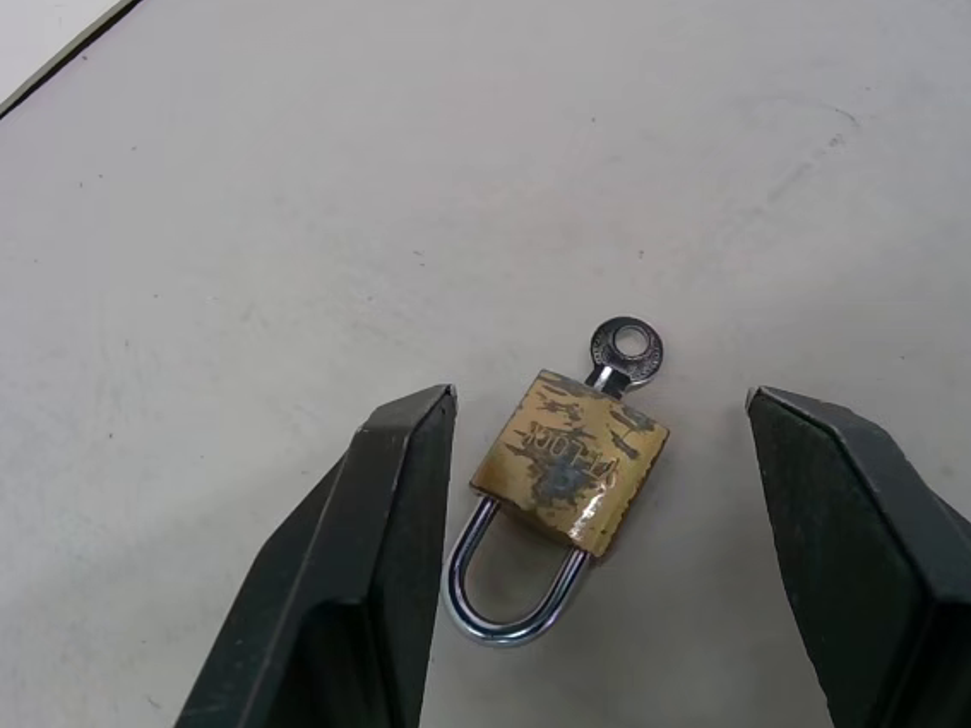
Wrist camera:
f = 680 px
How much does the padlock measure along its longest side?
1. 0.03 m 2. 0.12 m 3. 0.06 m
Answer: 3. 0.06 m
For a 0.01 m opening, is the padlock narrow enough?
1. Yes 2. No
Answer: 2. No
